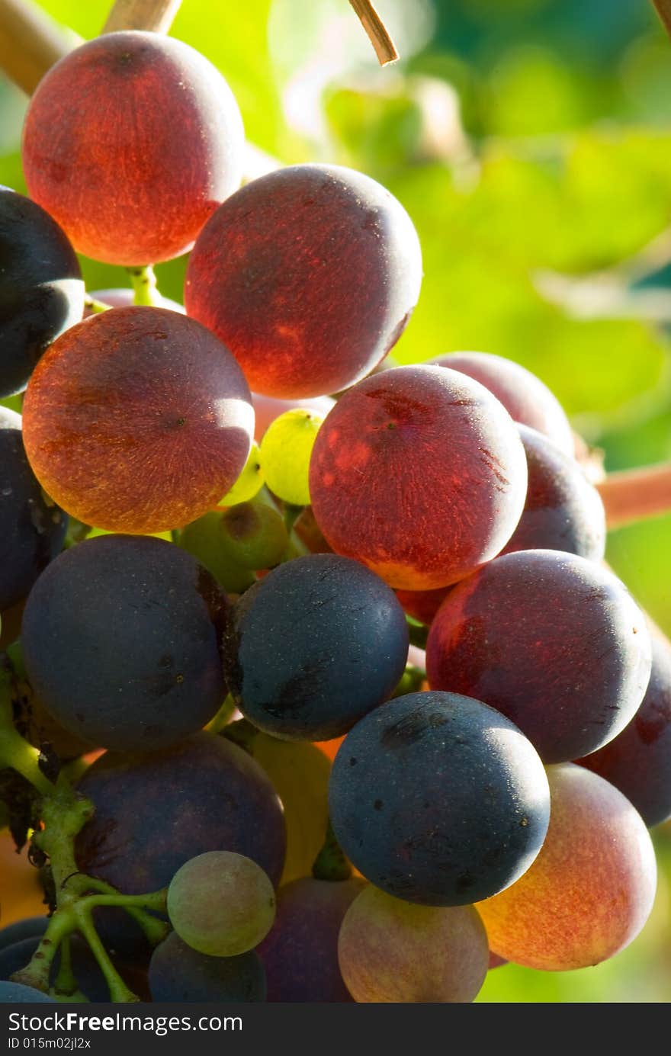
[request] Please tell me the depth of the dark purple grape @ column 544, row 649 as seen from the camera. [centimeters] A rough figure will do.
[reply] It's roughly 12 cm from the lens.
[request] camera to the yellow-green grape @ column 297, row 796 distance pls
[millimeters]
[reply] 135 mm.
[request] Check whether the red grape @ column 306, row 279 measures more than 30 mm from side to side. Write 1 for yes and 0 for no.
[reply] 0
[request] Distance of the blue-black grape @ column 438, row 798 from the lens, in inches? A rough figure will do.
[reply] 4 in, roughly.
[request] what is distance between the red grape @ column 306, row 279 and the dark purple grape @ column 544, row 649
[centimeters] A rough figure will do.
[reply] About 3 cm, straight-line.
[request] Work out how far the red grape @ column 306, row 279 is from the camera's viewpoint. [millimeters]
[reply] Maybe 127 mm.
